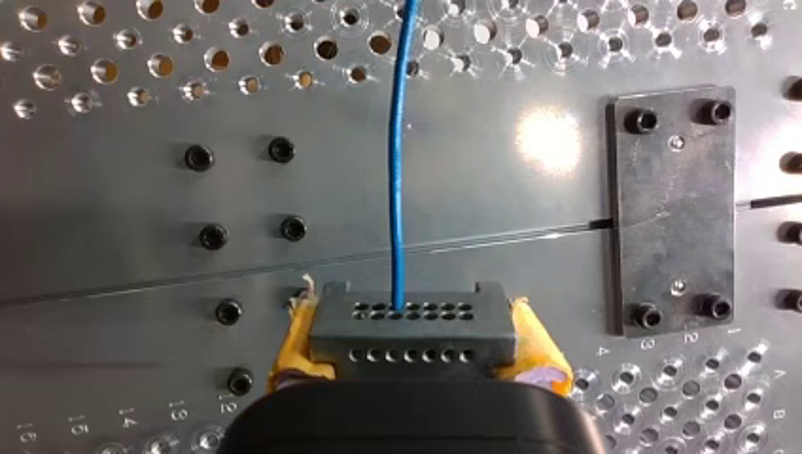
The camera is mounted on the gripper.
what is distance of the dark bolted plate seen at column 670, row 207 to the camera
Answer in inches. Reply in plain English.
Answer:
The range from the camera to the dark bolted plate seen at column 670, row 207 is 9.2 in.
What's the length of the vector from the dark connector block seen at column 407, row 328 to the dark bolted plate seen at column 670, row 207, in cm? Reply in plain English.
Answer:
distance from the dark connector block seen at column 407, row 328 to the dark bolted plate seen at column 670, row 207 is roughly 16.3 cm
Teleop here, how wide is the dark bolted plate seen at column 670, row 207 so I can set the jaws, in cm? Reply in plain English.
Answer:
The dark bolted plate seen at column 670, row 207 is roughly 5.1 cm across.
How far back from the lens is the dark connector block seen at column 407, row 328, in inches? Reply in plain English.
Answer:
From the lens, the dark connector block seen at column 407, row 328 is about 4.5 in away.
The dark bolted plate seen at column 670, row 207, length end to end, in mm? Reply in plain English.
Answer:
Along its longest axis, the dark bolted plate seen at column 670, row 207 measures 100 mm.
